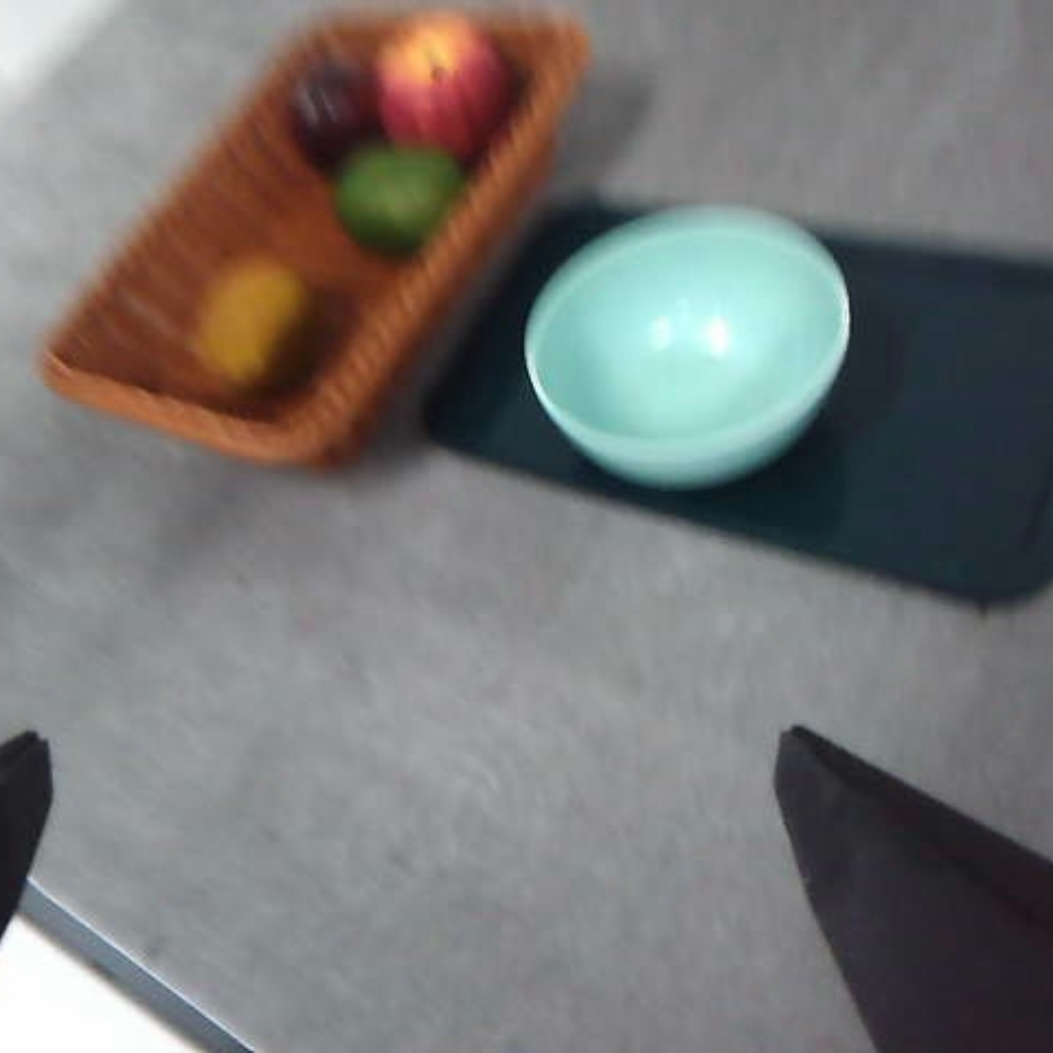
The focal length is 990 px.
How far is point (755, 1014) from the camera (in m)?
0.309
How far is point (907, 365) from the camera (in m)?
0.403
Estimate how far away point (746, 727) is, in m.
0.353
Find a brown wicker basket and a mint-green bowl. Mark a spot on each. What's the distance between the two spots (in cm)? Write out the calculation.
Brown wicker basket: at (251, 196), depth ≈ 55.6 cm
Mint-green bowl: at (689, 338), depth ≈ 42.8 cm
Offset in the image plane ≈ 23.5 cm
Depth offset = 55.6 - 42.8 = 12.8 cm
Straight-line distance = sqrt(offset in the image plane^2 + depth offset^2) = sqrt(23.5^2 + 12.8^2) = 26.8 cm
